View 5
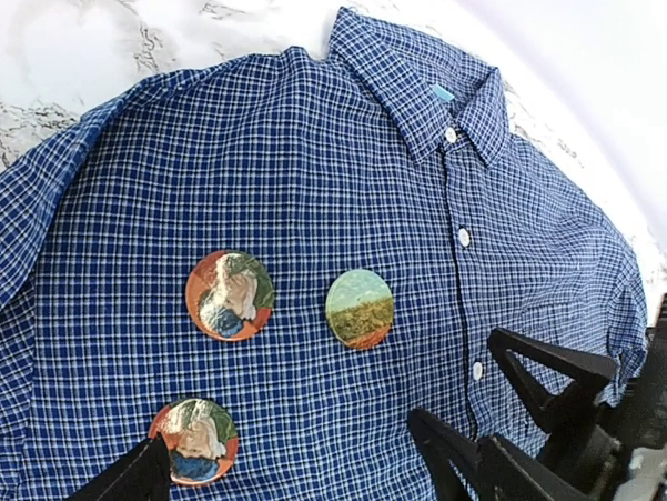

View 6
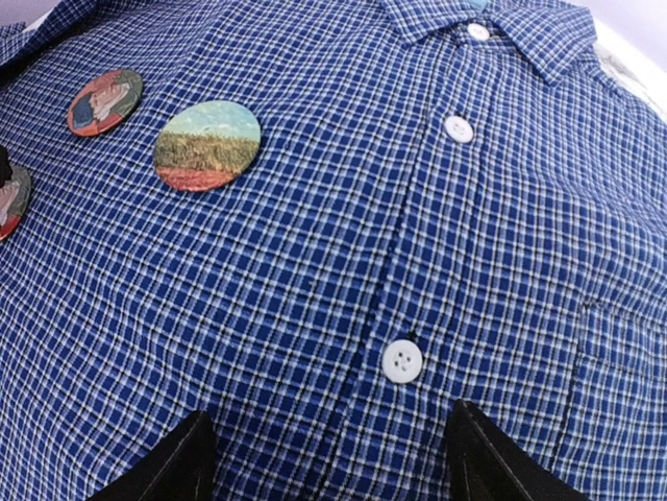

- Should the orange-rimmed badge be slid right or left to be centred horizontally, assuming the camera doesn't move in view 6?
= right
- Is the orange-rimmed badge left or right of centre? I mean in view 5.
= left
